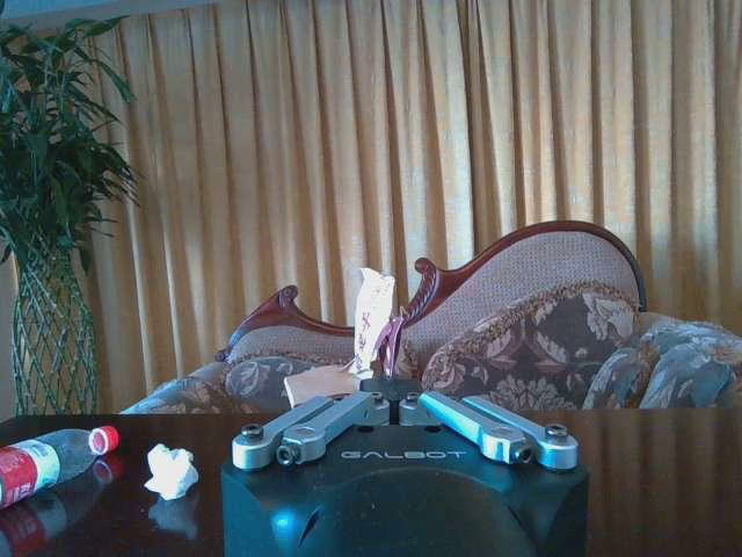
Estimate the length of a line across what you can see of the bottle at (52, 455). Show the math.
Physical size ≈ 5.5 cm
Opposite edges: (44, 435), (63, 480)
Apparent size = √((63 - 44)² + (480 - 435)²) = 49 px
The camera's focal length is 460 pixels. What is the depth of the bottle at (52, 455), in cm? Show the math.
Distance = focal length × physical size / apparent size = 460 × 5.5 / 49 = 51.6 cm
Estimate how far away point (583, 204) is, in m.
2.222
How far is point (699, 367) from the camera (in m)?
0.913
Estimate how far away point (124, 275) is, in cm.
258.8
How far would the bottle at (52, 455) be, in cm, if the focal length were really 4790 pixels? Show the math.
Distance = focal length × physical size / apparent size = 4790 × 5.5 / 49 = 537.7 cm
